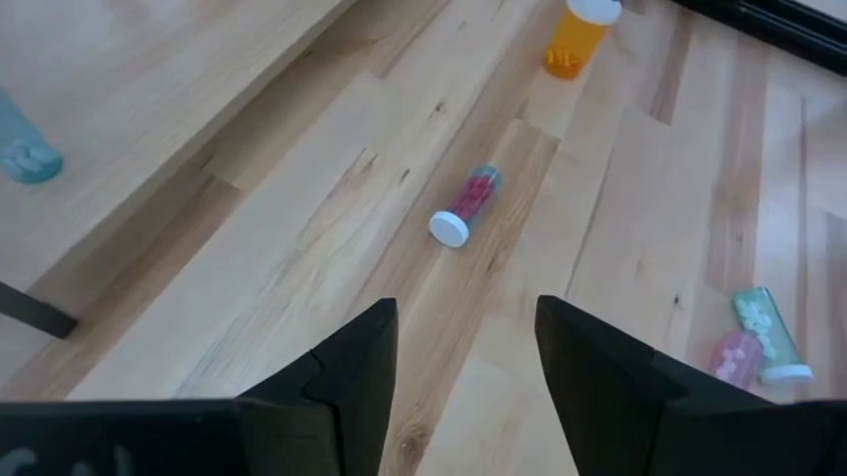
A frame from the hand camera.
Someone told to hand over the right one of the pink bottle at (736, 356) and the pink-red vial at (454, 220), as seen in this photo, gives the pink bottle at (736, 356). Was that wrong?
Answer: No
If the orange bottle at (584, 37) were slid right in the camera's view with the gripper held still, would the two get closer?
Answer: No
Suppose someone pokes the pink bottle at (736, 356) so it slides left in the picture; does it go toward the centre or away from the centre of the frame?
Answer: Toward the centre
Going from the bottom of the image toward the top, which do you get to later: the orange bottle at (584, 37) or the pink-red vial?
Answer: The orange bottle
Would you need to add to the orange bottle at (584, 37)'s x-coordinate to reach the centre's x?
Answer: No
